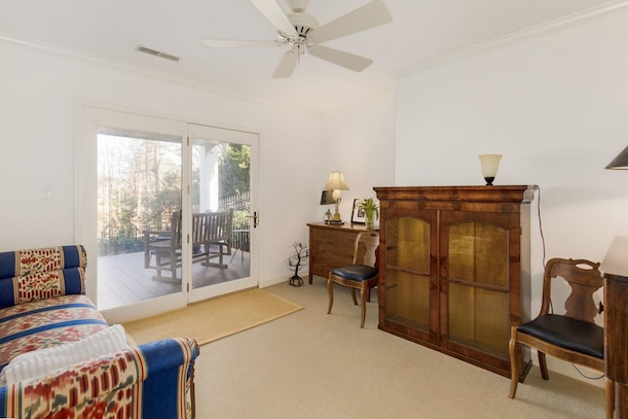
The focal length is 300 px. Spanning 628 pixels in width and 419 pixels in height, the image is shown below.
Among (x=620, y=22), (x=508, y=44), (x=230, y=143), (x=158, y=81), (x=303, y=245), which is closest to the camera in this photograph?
(x=620, y=22)

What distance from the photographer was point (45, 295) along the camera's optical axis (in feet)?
7.75

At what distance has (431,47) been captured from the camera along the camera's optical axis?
2.65 m

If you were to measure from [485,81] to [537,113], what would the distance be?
0.51m

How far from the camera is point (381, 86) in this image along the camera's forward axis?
3.66 m

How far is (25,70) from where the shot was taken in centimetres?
256

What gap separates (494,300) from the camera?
2.31m

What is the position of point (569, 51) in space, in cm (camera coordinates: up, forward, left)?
(117, 224, -190)

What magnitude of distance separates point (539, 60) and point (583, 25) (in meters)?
0.31

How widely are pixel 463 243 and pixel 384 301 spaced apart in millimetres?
917

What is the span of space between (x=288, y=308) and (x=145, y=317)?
1.51m

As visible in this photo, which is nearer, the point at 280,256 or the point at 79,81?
the point at 79,81

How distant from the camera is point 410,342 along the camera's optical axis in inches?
106

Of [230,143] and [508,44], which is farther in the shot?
[230,143]

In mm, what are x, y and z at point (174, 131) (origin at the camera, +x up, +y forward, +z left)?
(875, 3391, 1564)

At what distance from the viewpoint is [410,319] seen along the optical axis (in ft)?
9.17

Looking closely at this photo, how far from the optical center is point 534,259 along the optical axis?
2406mm

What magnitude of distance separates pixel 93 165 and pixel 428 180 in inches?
128

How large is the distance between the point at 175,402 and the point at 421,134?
2927mm

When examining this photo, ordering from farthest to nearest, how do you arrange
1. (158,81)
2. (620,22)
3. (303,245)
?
(303,245) → (158,81) → (620,22)

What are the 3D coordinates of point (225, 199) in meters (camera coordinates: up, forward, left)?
(0.13, 3.90, 1.14)

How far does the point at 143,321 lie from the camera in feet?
10.3

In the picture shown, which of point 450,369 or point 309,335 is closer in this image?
point 450,369
